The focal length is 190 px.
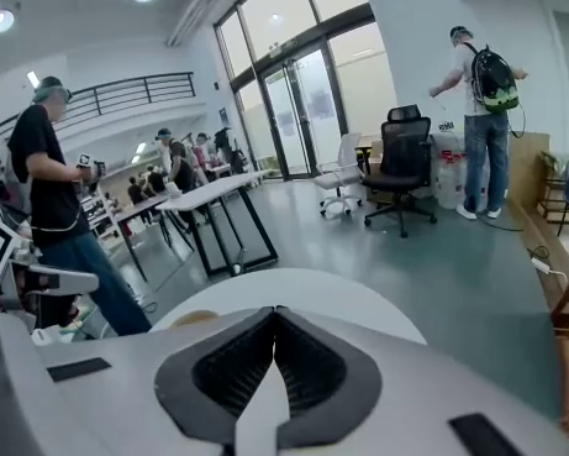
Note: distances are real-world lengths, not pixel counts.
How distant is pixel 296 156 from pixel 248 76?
206.9 cm

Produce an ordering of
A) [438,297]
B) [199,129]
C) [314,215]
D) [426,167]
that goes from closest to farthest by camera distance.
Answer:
[438,297] < [426,167] < [314,215] < [199,129]

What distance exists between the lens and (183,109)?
349.9cm

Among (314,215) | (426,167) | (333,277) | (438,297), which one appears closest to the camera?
(333,277)

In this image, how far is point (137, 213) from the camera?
1534mm

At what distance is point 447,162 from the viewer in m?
1.434

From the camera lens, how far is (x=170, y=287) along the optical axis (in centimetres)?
160.1

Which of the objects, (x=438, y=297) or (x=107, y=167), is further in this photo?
(x=107, y=167)

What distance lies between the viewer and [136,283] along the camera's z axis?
1.764 m

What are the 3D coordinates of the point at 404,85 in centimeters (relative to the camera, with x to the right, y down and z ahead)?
(158.1, -179.9, 177.7)

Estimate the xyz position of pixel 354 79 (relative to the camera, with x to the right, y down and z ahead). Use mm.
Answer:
(1126, -2284, 2293)

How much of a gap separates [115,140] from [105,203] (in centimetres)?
142.8

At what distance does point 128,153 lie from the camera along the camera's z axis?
143.74 inches

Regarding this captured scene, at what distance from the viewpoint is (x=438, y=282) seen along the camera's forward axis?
0.955 metres

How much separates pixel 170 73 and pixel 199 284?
4902 millimetres

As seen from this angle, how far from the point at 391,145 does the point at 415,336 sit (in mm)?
1909

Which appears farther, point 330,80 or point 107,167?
point 107,167

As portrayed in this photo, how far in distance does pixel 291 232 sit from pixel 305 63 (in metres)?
2.998

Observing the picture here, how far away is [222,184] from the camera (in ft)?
4.194

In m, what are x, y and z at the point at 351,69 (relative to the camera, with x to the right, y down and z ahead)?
(1.072, -2.439, 2.235)

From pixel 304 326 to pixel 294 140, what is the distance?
3.846 metres

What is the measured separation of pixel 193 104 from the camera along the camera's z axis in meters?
3.612

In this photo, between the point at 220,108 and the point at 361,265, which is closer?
the point at 361,265
